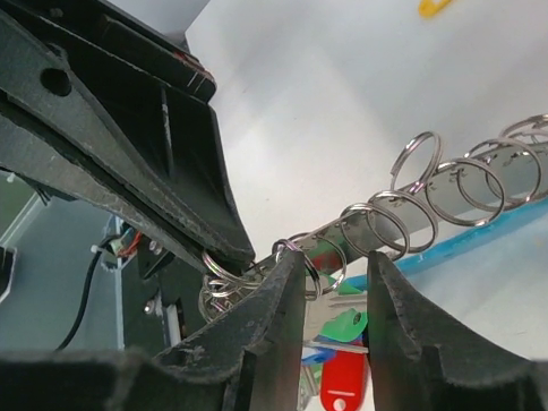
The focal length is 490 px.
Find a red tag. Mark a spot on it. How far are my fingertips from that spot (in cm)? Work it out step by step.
Where the fingertips would meet: at (335, 260), depth ~ 14.9 cm
Red tag: at (345, 368), depth ~ 25.8 cm
Ahead = object depth - fingertip depth = 25.8 - 14.9 = 10.9 cm
Right of the fingertips ~ 0.4 cm
Down from the fingertips ~ 7.0 cm
Straight-line distance = sqrt(ahead**2 + right**2 + down**2) = sqrt(10.9**2 + 0.4**2 + 7.0**2) = 13.0 cm
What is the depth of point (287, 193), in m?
0.366
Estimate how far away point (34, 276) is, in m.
0.648
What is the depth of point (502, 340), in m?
0.220
